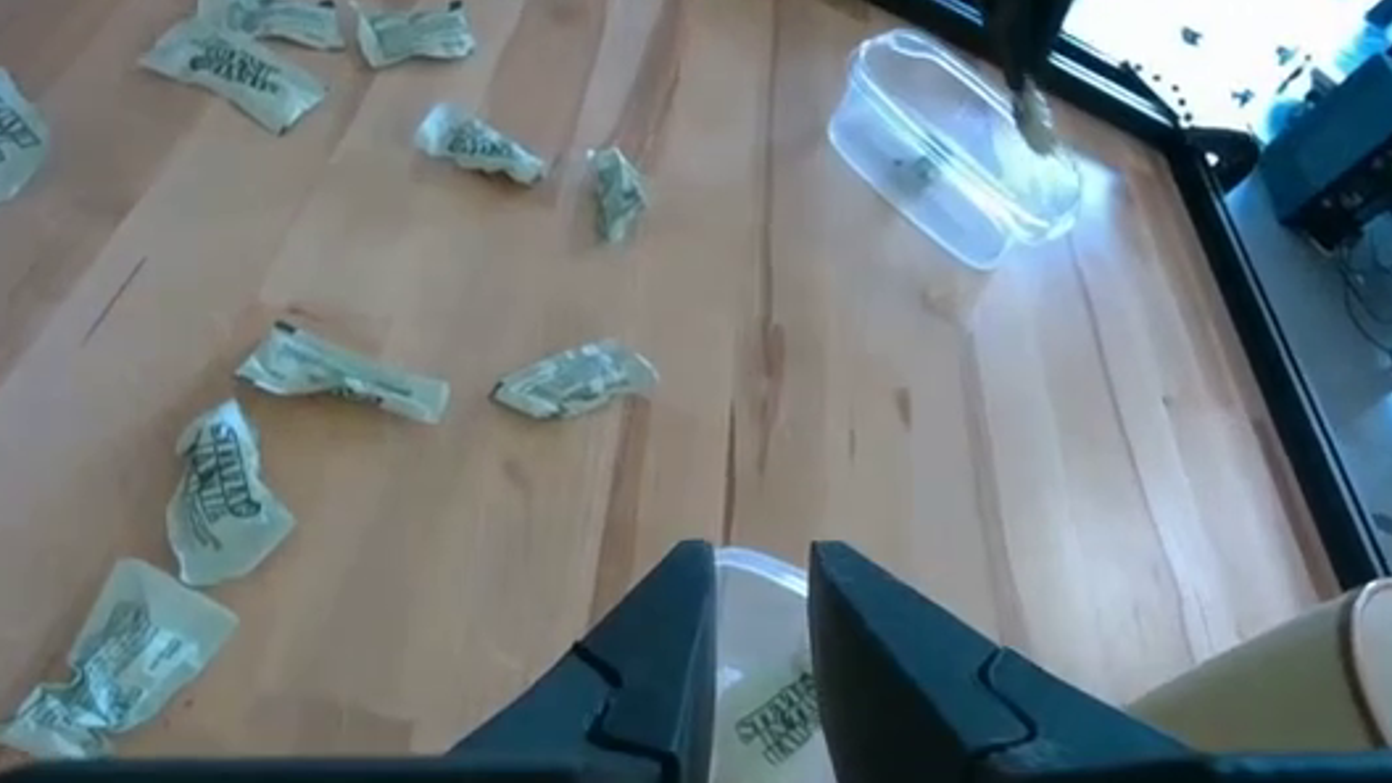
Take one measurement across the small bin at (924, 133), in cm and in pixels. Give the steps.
Physical size ≈ 14.0 cm
Opposite edges: (852, 62), (1048, 238)
Size in pixels = √((1048 − 852)² + (238 − 62)²) = 263 px
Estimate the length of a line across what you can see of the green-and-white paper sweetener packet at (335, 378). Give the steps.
Physical size ≈ 6.1 cm
Opposite edges: (257, 350), (442, 418)
Size in pixels = √((442 − 257)² + (418 − 350)²) = 197 px
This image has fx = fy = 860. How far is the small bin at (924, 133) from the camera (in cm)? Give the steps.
Depth = focal length × physical size / size in pixels = 860 × 14.0 / 263 = 45.8 cm
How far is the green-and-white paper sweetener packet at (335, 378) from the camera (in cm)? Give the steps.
Depth = focal length × physical size / size in pixels = 860 × 6.1 / 197 = 26.6 cm
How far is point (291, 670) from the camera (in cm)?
23.1
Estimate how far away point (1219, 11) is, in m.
3.997
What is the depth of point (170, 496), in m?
0.242
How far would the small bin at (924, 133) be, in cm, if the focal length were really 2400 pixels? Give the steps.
Depth = focal length × physical size / size in pixels = 2400 × 14.0 / 263 = 127.8 cm
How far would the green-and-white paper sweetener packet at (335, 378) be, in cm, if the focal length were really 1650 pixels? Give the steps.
Depth = focal length × physical size / size in pixels = 1650 × 6.1 / 197 = 51.1 cm
